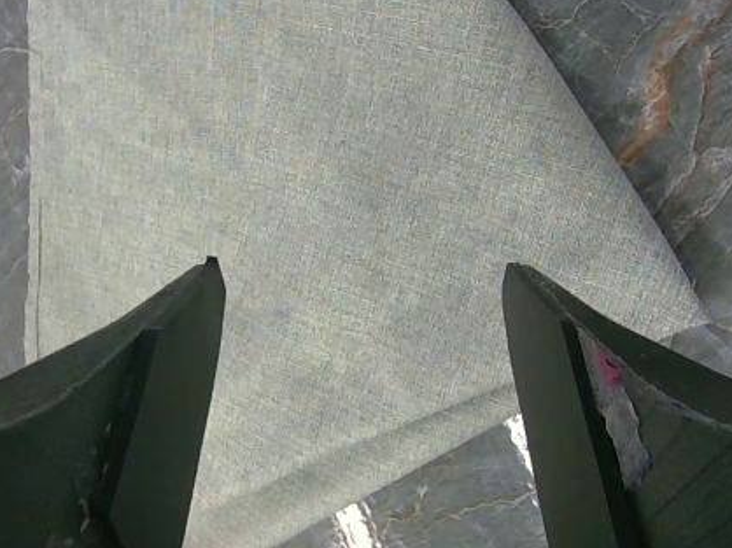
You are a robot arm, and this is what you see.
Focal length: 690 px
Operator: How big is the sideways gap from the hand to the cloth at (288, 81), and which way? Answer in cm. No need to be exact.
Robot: About 3 centimetres to the left.
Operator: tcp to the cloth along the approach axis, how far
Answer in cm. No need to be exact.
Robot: 13 centimetres.
